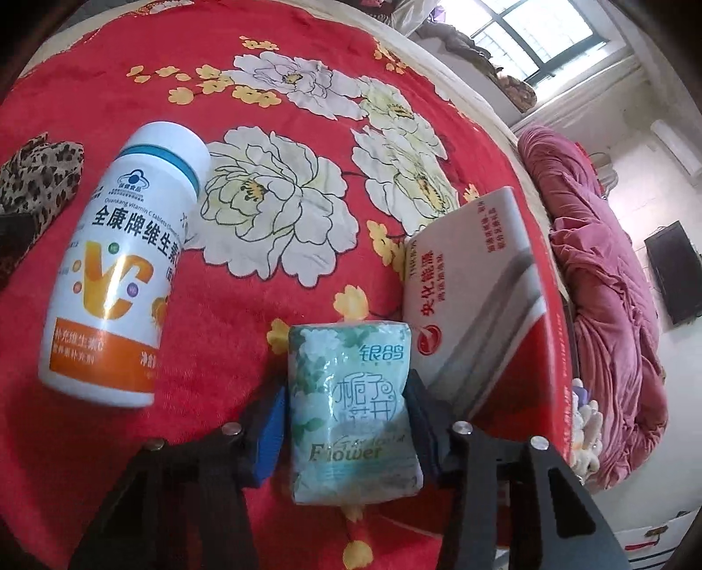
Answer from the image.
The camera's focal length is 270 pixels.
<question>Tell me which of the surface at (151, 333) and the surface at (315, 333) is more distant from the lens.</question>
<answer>surface at (315, 333)</answer>
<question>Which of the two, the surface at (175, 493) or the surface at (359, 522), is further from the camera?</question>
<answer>surface at (359, 522)</answer>
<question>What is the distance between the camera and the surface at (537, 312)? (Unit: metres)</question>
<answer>0.090</answer>
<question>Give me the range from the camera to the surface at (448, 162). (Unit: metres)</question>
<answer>0.293</answer>
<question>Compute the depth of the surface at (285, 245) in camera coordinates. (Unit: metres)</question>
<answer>0.128</answer>
